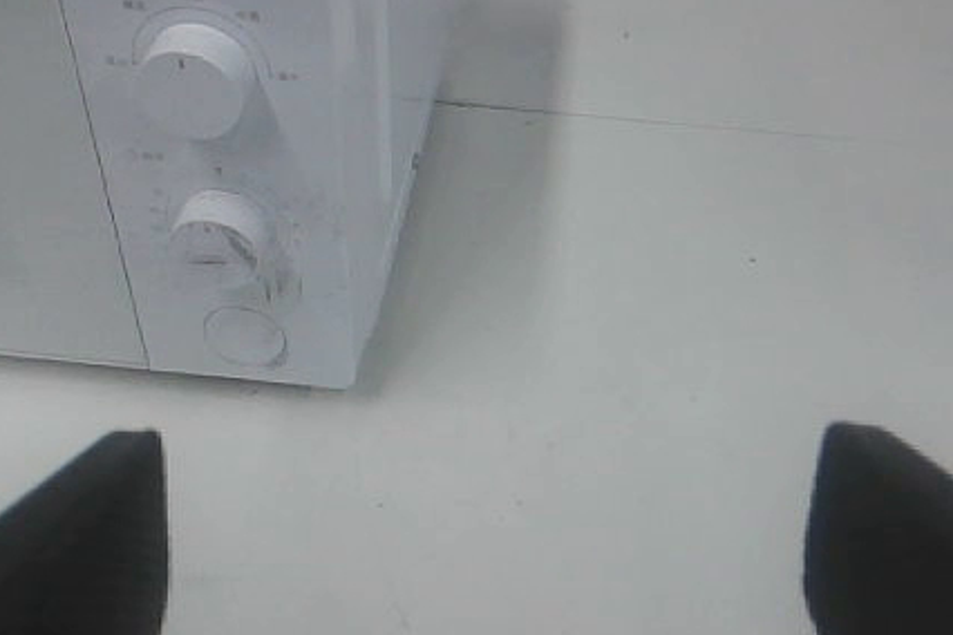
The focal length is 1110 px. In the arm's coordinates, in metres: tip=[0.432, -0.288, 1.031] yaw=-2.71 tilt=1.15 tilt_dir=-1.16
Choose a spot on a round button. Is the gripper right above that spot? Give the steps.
Round button: pixel (244, 336)
Where the gripper would land: below the image
Gap right in the image ≈ -0.083 m
Gap up in the image ≈ 0.240 m
Image right, in the arm's axes = (cos(yaw), sin(yaw)) = (cos(-2.71), sin(-2.71)) = (-0.908, -0.418)
Image up, in the arm's axes = (-sin(yaw), cos(yaw)) = (0.418, -0.908)
Move = gap right × image right + gap up × image up = -0.083 × (-0.908, -0.418) + 0.240 × (0.418, -0.908) = (0.176, -0.183) m
New position = tip + move = (0.432, -0.288) + (0.176, -0.183) = (0.608, -0.471) m
Distance to move = √(0.176² + (-0.183)²) = 0.254 m
Lined up (within 0.02 m)? 0.254 ≥ 0.02, so no
